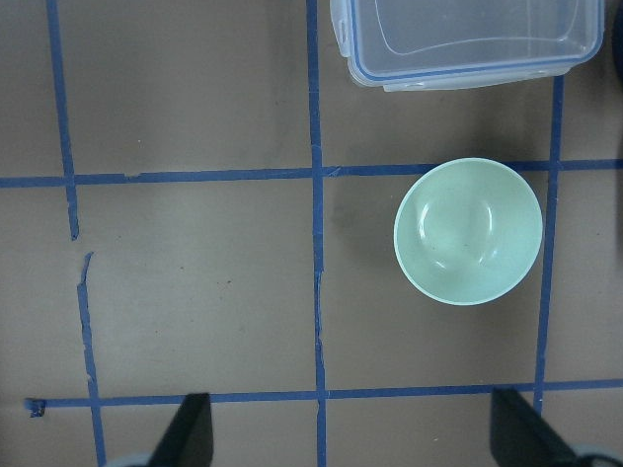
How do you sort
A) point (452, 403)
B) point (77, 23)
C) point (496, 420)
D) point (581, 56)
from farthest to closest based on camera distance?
1. point (452, 403)
2. point (77, 23)
3. point (581, 56)
4. point (496, 420)

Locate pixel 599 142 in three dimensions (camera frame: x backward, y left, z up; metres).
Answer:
(-0.454, -0.287, 0.090)

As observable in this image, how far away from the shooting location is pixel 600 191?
463mm

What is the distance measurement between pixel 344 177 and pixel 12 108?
1.082 feet

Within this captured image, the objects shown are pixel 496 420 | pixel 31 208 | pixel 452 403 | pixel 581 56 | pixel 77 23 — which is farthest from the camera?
pixel 452 403

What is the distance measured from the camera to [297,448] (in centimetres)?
50.8

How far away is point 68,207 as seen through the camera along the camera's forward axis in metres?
0.46

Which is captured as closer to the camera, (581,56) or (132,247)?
(581,56)

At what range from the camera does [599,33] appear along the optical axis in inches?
14.18

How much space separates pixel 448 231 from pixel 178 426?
38.6cm

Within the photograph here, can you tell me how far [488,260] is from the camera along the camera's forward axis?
1.507ft

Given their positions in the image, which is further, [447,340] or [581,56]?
[447,340]

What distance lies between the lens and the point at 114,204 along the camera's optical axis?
18.13 inches

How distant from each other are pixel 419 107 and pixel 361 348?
254mm

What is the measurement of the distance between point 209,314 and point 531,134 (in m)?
0.37

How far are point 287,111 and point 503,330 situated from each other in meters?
0.32

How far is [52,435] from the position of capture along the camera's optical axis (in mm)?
500

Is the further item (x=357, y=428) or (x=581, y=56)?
(x=357, y=428)

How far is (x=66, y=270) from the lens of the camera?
471 mm

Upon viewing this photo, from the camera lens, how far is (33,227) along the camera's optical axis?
46.4 centimetres

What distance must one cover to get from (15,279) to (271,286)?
264mm

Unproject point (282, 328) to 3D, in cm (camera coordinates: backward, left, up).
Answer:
(-48.4, 3.0, -10.0)

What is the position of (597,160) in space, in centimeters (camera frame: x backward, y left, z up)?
(-45.7, -28.7, 7.3)
